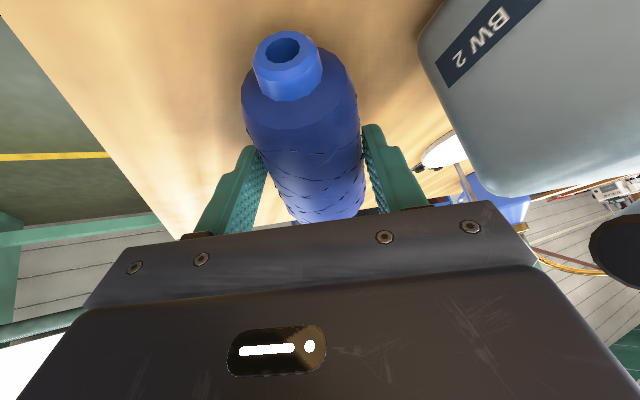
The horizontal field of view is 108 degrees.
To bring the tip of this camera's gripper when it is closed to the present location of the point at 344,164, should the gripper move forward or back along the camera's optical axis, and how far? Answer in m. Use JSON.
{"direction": "back", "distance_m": 0.038}

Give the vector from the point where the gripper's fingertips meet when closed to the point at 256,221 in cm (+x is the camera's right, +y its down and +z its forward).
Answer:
(-8.5, 6.3, 18.4)

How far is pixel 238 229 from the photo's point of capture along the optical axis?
0.337 ft

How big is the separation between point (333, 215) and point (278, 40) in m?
0.101

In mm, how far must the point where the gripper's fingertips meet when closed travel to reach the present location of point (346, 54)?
55

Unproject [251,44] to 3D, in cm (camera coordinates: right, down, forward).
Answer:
(-2.8, -6.3, 9.5)

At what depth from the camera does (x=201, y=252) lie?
0.068 metres

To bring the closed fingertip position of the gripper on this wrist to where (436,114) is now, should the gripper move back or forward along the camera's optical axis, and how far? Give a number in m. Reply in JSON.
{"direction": "forward", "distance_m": 0.036}

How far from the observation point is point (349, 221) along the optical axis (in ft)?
0.218

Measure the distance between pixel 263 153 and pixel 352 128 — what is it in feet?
0.130

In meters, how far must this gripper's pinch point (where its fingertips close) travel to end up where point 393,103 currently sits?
0.063

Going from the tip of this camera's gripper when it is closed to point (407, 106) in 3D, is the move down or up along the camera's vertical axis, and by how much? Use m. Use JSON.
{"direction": "up", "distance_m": 0.033}

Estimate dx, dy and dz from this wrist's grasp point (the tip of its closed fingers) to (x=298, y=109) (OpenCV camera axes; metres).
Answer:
(-0.002, 0.000, -0.066)

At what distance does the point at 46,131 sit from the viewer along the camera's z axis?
1.100 meters

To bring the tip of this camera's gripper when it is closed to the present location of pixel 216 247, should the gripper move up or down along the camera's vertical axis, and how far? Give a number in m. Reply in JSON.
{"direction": "down", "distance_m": 0.046}

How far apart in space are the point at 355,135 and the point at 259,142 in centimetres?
4.2

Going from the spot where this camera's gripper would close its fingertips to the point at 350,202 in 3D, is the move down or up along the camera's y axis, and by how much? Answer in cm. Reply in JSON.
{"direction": "down", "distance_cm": 3.4}

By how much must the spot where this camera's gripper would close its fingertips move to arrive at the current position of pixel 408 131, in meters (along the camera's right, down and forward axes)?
(0.080, -0.026, 0.050)

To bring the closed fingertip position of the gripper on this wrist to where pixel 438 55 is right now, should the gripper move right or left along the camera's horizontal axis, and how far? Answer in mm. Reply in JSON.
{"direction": "right", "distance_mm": 54}

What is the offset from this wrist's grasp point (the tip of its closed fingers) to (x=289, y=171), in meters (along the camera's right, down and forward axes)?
(-0.008, 0.019, -0.044)
